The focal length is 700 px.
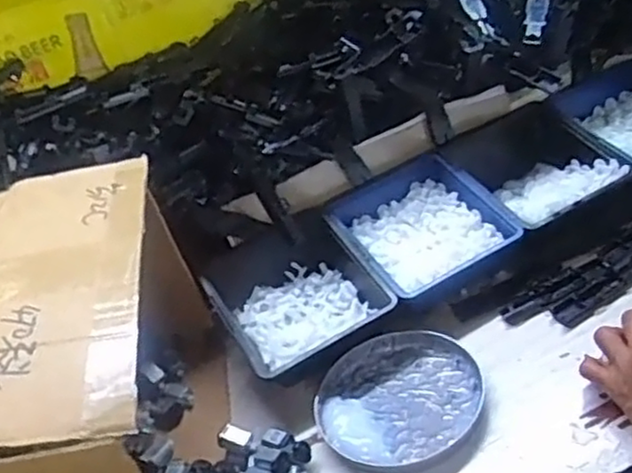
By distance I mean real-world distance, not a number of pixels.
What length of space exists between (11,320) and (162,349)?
25.6 centimetres

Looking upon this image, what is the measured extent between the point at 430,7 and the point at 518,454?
464 millimetres

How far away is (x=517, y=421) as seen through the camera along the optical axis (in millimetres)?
559

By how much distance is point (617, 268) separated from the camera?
0.650 m

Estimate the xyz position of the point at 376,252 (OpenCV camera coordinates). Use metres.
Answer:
(0.063, 0.017, 0.710)

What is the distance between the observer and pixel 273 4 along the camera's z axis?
0.863 m

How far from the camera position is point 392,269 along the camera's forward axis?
69.6 cm

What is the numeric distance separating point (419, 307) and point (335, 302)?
0.083 meters

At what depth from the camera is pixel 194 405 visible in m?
0.670

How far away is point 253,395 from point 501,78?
0.418m

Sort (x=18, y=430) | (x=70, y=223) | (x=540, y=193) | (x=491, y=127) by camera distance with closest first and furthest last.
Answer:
(x=18, y=430) → (x=70, y=223) → (x=540, y=193) → (x=491, y=127)

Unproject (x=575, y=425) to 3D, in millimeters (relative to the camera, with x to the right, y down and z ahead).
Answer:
(208, 152, 537)

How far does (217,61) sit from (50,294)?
1.466 ft

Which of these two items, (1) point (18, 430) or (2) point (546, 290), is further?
(2) point (546, 290)

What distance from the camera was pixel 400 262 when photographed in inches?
27.50

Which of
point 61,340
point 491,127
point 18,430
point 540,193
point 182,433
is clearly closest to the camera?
point 18,430

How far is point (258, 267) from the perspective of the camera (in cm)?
72.7

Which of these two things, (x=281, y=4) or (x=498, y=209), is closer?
(x=498, y=209)

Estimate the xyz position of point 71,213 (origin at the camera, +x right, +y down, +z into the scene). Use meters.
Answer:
(-0.188, -0.017, 0.563)

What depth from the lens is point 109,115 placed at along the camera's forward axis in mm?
792

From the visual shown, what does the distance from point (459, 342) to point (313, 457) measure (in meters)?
0.171

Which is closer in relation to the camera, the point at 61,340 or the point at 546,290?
the point at 61,340

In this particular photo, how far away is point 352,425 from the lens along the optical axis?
1.916 ft
